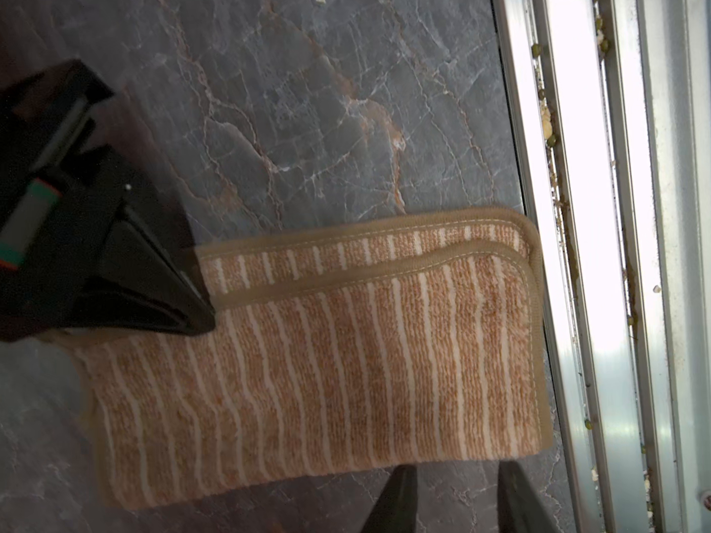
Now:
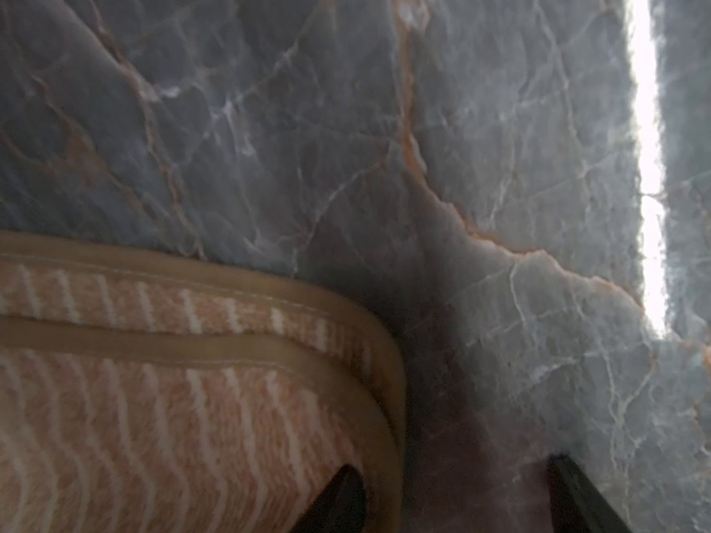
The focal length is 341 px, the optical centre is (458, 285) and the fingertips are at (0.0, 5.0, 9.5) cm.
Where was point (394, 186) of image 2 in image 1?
[390, 211]
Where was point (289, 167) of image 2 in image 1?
[340, 202]
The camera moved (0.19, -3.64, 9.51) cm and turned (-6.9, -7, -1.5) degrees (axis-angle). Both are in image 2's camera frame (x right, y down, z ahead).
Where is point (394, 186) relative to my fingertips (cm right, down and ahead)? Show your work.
In image 1: (390, 211)
Lens distortion: small
With the camera's turn undone = (390, 211) rotated by (6.9, 7, 1.5) degrees = (433, 167)
Shift in x = 433 − 394 = 39 px
Pixels from centre = 433 − 458 = -25 px
Depth = (focal length × move right − pixels from centre × move ahead) ÷ shift = (341 × 0.19 − (-25) × 9.51) ÷ 39 = (64.79 − (-237.75)) ÷ 39 = 302.54 ÷ 39 = 7.8 cm
Right of the camera ≈ -1.4 cm
Down from the camera ≈ -2.1 cm
Offset = (right, down, depth) − fingertips = (-1.4, -2.1, 7.8) − (0.0, 5.0, 9.5) = (-1.4, -7.1, -1.7) cm
Is that point where the fingertips would close? no
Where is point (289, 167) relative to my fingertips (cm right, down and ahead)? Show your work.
In image 1: (340, 202)
Lens distortion: small
With the camera's turn undone = (340, 202) rotated by (6.9, 7, 1.5) degrees = (384, 158)
Shift in x = 384 − 289 = 95 px
Pixels from centre = 384 − 458 = -74 px
Depth = (focal length × move right − pixels from centre × move ahead) ÷ shift = (341 × 0.19 − (-74) × 9.51) ÷ 95 = (64.79 − (-703.74)) ÷ 95 = 768.53 ÷ 95 = 8.1 cm
Right of the camera ≈ -4.0 cm
Down from the camera ≈ -2.6 cm
Offset = (right, down, depth) − fingertips = (-4.0, -2.6, 8.1) − (0.0, 5.0, 9.5) = (-4.0, -7.6, -1.4) cm
Is that point where the fingertips would close? no
